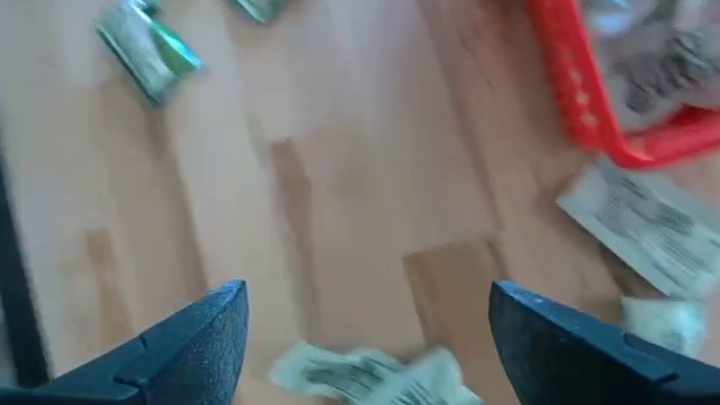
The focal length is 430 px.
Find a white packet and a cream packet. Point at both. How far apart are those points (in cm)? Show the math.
White packet: pixel (665, 235), depth ≈ 15.9 cm
Cream packet: pixel (665, 321), depth ≈ 15.9 cm
Difference across the image ≈ 3.2 cm
Depth difference = 15.9 - 15.9 = 0.0 cm
Straight-line distance = √(difference across the image² + depth difference²) = √(3.2² + 0.0²) = 3.2 cm
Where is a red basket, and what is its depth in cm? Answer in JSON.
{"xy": [701, 130], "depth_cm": 11.6}
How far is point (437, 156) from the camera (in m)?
0.18
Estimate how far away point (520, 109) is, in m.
0.17
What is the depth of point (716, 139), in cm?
11.1
